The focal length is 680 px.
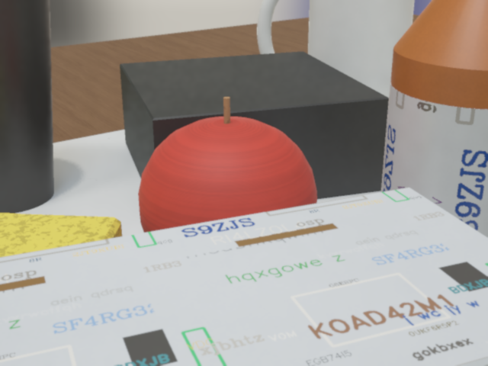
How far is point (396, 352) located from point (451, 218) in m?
0.058

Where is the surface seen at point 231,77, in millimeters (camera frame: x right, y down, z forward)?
(-7, -61, 387)

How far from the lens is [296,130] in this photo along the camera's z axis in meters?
0.339

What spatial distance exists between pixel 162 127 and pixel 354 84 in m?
0.117

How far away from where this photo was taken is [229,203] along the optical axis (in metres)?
0.240

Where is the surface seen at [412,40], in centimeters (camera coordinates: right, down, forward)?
(6.2, -5.2, 24.6)

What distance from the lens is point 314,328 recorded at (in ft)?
0.405

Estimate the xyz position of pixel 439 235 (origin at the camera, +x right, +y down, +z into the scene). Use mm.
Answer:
(45, 12, 157)

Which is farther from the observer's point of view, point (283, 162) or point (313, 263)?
point (283, 162)

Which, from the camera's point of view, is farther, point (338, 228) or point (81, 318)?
point (338, 228)

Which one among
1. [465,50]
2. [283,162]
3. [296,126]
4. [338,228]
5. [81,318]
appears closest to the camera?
[81,318]

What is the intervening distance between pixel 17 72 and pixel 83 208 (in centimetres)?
7.7

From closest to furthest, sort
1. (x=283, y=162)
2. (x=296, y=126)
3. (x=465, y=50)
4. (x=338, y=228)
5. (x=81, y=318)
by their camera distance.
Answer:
1. (x=81, y=318)
2. (x=338, y=228)
3. (x=465, y=50)
4. (x=283, y=162)
5. (x=296, y=126)

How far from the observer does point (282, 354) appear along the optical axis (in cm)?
11.6

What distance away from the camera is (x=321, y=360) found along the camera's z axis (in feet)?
0.377

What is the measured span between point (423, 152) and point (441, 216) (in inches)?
3.34

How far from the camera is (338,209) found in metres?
0.170

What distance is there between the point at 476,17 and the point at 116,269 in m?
0.158

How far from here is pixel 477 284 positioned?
0.137 meters

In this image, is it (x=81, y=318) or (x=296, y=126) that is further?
(x=296, y=126)

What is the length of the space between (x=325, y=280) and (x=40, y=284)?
0.058 m

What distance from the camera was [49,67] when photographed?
33.7cm

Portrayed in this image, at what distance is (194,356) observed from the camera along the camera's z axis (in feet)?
0.380
